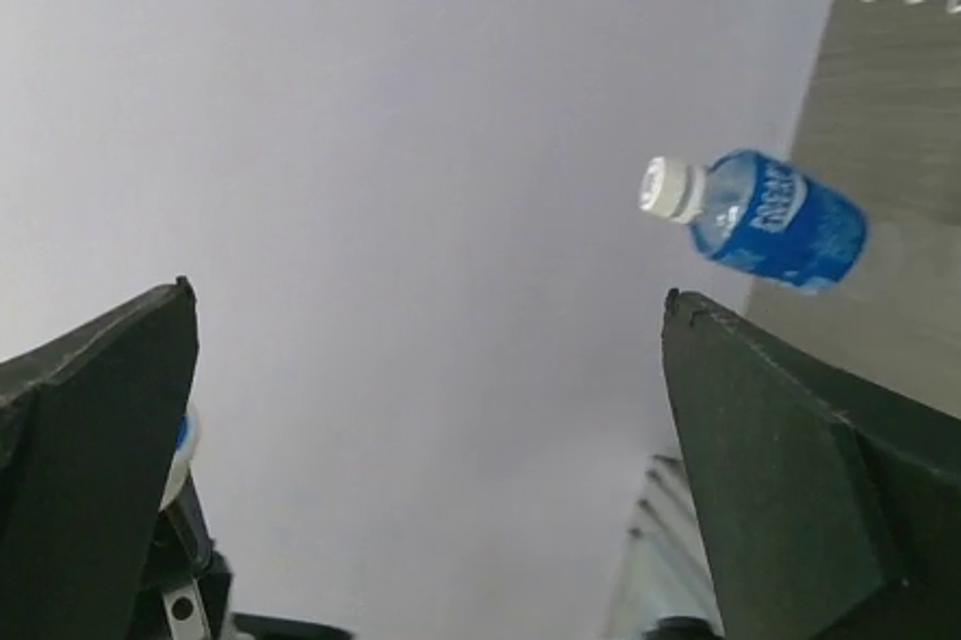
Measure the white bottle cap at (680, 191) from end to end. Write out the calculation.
Actual size ≈ 3.0 cm
Edge pixels: (644, 182), (702, 198)
Size in the image = √((702 − 644)² + (198 − 182)²) = 60 px
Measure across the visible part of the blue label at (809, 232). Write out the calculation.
Actual size ≈ 6.0 cm
Edge pixels: (747, 211), (860, 249)
Size in the image = √((860 − 747)² + (249 − 211)²) = 119 px
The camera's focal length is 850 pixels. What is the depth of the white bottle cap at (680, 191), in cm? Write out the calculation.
Distance = focal length × actual size ÷ size in the image = 850 × 3.0 ÷ 60 = 42.5 cm
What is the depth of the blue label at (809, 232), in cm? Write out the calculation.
Distance = focal length × actual size ÷ size in the image = 850 × 6.0 ÷ 119 = 42.9 cm
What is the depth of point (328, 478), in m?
0.751
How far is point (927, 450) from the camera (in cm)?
7.9
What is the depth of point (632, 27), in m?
0.738
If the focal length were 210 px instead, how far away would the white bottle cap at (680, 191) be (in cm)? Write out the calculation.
Distance = focal length × actual size ÷ size in the image = 210 × 3.0 ÷ 60 = 10.5 cm
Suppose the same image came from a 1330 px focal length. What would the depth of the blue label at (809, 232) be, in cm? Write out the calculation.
Distance = focal length × actual size ÷ size in the image = 1330 × 6.0 ÷ 119 = 67.1 cm
